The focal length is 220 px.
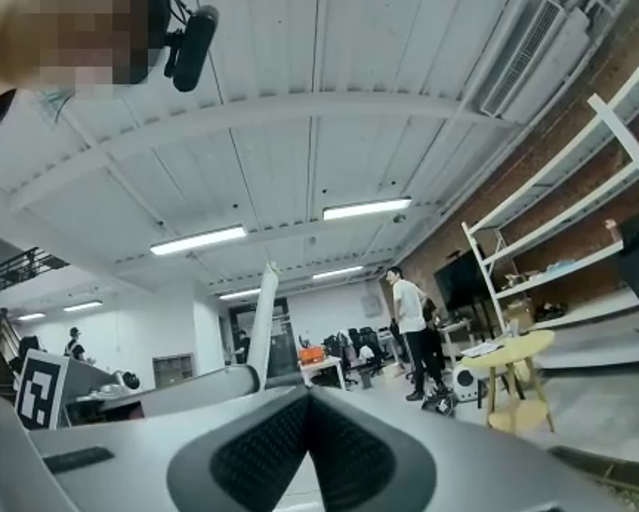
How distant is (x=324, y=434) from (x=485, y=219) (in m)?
2.477

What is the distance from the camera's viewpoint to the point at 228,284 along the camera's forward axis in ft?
13.886

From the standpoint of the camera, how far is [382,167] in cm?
230.7

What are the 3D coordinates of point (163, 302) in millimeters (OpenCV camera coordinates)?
(-2819, 813, 3459)

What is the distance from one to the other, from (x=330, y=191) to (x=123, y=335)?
4349mm

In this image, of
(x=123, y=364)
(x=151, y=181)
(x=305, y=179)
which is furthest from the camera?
(x=123, y=364)

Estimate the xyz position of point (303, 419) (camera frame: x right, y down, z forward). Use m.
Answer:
(-0.007, 0.080, 0.092)

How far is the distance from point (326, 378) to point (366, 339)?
1208 millimetres

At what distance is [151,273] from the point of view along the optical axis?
10.124 ft

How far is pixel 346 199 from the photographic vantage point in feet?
8.901

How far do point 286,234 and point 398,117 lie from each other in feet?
6.208

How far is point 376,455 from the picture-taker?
0.195ft

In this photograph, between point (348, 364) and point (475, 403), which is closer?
point (475, 403)

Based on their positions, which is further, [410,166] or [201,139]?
[410,166]

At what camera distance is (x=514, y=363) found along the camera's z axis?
0.799m

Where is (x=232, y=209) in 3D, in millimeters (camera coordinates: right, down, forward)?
(-957, -526, 2359)

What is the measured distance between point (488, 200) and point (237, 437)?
3158 mm

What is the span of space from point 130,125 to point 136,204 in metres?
0.930

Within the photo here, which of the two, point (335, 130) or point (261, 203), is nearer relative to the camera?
point (335, 130)

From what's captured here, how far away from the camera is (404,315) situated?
7.834 ft

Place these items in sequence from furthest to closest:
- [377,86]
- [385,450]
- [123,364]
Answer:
[123,364], [377,86], [385,450]

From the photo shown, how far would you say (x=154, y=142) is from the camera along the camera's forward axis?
47.64 inches

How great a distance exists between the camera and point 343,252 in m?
4.131
